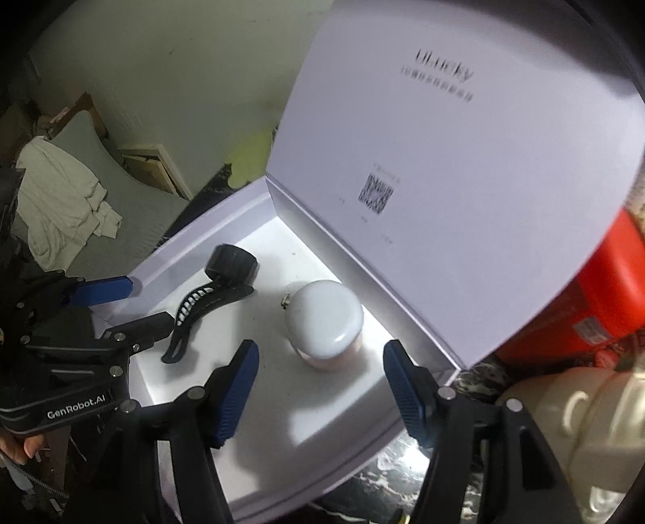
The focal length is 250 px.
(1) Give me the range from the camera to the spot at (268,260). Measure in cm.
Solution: 24
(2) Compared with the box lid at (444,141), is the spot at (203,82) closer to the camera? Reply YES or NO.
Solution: NO
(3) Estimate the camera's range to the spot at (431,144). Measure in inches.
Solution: 4
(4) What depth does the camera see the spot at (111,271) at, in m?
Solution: 0.55
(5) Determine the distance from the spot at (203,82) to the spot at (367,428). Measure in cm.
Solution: 57
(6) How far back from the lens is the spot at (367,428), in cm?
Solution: 17
